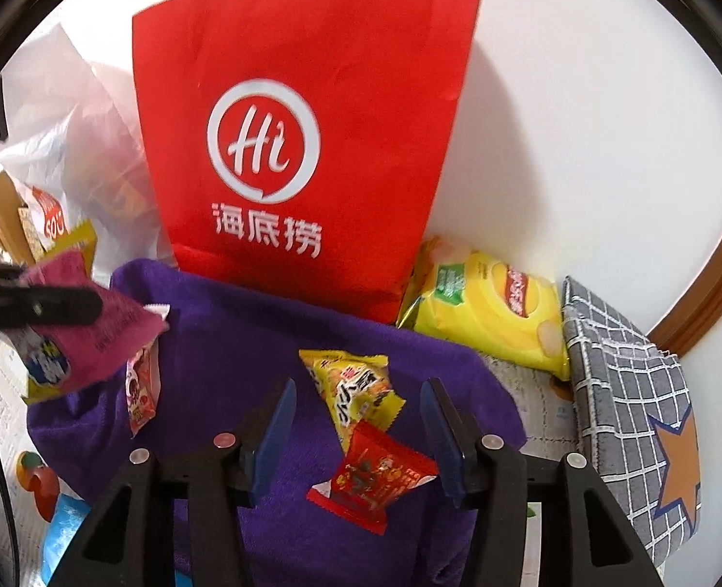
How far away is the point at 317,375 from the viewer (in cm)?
19.5

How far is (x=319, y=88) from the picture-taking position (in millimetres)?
130

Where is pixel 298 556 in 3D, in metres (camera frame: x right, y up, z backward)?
(-0.038, -0.160, -0.126)

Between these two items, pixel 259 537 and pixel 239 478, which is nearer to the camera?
pixel 239 478

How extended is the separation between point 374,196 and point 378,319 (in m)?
0.107

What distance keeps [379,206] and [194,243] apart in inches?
6.74

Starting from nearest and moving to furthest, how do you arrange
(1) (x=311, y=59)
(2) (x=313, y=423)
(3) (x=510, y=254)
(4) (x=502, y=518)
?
(4) (x=502, y=518) < (1) (x=311, y=59) < (2) (x=313, y=423) < (3) (x=510, y=254)

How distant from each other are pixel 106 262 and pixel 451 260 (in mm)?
359

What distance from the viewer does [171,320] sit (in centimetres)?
23.2

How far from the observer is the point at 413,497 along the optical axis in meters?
0.157

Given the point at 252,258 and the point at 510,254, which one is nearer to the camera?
the point at 252,258

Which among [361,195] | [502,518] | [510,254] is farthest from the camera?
[510,254]

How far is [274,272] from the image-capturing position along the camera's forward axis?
23.1cm

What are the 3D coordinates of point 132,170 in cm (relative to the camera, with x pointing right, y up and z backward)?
(-22.4, 12.5, -21.2)

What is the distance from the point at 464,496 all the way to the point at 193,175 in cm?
24.1

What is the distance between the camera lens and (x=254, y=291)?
0.755 feet

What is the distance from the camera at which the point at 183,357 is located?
0.212 meters

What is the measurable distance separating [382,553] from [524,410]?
168 millimetres

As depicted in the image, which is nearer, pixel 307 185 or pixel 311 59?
pixel 311 59

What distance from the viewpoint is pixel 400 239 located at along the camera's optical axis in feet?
0.604

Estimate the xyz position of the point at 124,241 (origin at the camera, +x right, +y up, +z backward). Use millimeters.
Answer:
(-240, 57, -229)

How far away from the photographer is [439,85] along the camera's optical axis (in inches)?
4.49

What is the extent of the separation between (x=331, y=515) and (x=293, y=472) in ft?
0.127
